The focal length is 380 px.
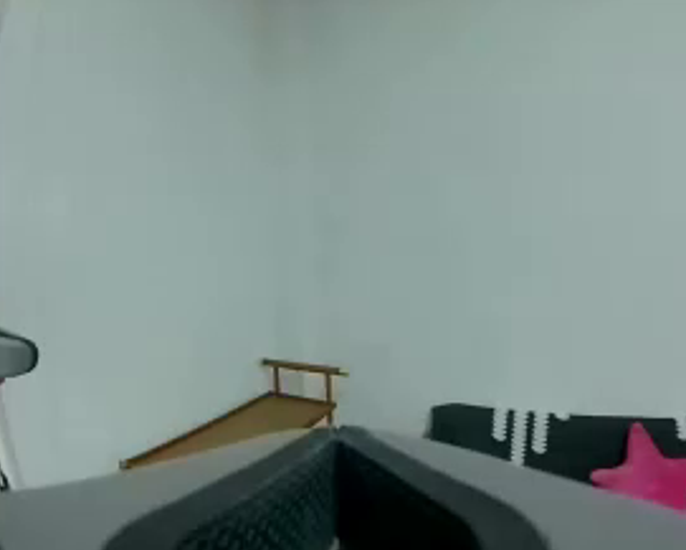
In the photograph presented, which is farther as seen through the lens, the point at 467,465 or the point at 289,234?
the point at 289,234

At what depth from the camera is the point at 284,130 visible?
57.58 inches

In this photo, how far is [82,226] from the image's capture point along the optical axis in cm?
85.7

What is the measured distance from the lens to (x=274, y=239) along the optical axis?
1.525 metres

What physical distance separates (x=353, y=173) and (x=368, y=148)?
0.110 m

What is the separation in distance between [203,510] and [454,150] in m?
1.321

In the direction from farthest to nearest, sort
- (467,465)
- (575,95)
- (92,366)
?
1. (575,95)
2. (92,366)
3. (467,465)

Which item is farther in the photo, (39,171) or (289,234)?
(289,234)

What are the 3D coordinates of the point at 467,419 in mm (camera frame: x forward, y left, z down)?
(1234, -418, 494)

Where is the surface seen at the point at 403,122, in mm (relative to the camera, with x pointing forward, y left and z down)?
(1300, -219, -545)

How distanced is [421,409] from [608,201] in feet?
3.128

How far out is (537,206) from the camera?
44.66 inches

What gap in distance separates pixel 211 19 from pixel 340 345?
132.6 centimetres

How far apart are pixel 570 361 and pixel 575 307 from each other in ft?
0.571

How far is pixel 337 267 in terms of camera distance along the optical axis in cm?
145.9

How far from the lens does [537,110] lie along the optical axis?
110.0cm

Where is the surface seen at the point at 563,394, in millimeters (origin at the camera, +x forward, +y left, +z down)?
(1136, -718, 399)

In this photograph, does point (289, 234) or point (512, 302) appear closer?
point (512, 302)

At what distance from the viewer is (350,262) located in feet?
4.703

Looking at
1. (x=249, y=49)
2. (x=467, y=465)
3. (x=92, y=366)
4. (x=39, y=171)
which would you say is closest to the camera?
(x=467, y=465)

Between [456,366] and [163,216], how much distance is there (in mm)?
1075

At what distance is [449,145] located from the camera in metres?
1.238

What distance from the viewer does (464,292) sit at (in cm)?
126.1
